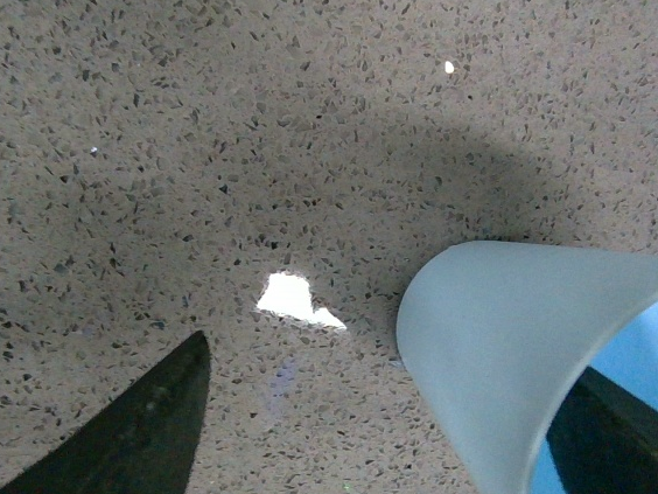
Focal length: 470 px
depth of the point at column 289, row 201 ... 14.4 centimeters.
the point at column 389, row 450 distance from lens ... 17.1 centimeters.
distance camera to the point at column 629, row 113 ... 17.4 centimeters.
the point at column 186, row 101 depth value ... 13.1 centimeters.
camera-nearest of the point at column 329, row 182 and the point at column 623, row 425 ... The point at column 623, row 425.
distance camera to the point at column 361, row 266 ... 15.5 centimeters.
point-to-point distance the point at column 289, row 201–the point at column 623, row 425 ... 10.1 centimeters.
